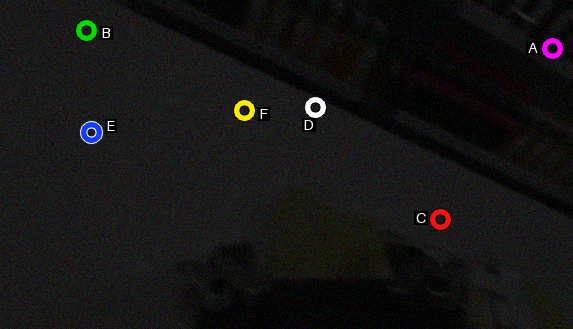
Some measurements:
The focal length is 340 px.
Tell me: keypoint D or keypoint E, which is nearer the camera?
Keypoint E

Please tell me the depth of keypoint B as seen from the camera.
Around 39.4 cm

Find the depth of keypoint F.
Around 40.3 cm

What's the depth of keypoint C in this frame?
Around 39.3 cm

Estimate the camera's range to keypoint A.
Around 101.4 cm

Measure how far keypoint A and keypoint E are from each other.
Around 128.5 cm

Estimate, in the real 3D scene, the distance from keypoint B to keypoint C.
Around 47.0 cm

